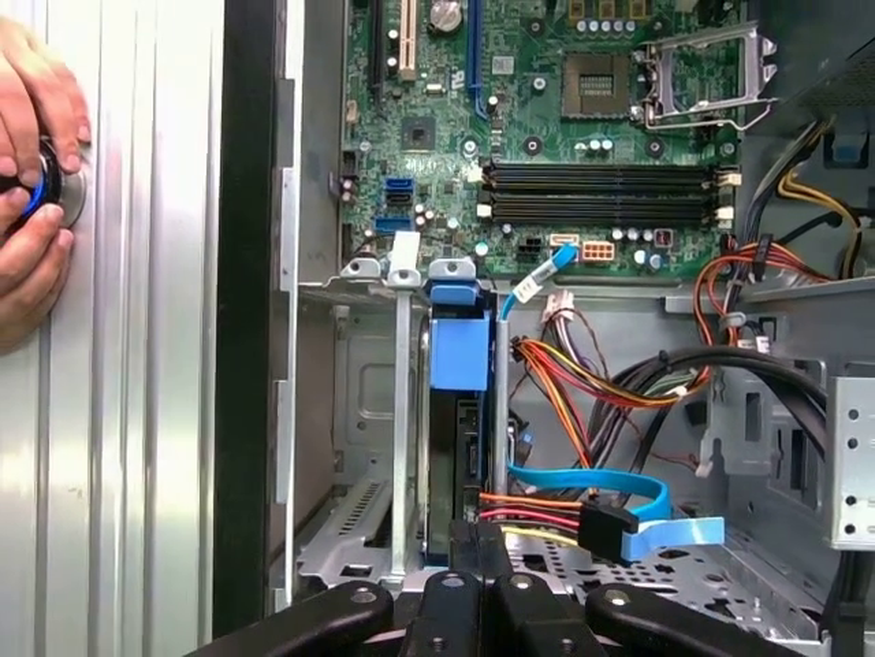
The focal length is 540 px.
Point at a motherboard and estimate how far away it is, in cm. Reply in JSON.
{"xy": [496, 136], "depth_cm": 34.2}
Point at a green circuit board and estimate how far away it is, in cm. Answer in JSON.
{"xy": [420, 130], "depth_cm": 34.5}
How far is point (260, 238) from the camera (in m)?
0.191
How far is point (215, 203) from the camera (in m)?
0.374
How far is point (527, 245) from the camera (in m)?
0.331
